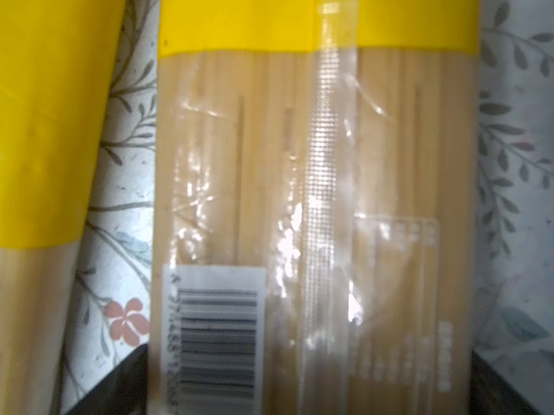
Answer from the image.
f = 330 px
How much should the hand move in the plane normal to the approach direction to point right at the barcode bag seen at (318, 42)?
0.2 inches to the right; 3.1 inches up

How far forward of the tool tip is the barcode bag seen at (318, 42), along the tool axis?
~0.5 inches

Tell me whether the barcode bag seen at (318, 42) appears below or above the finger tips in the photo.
above

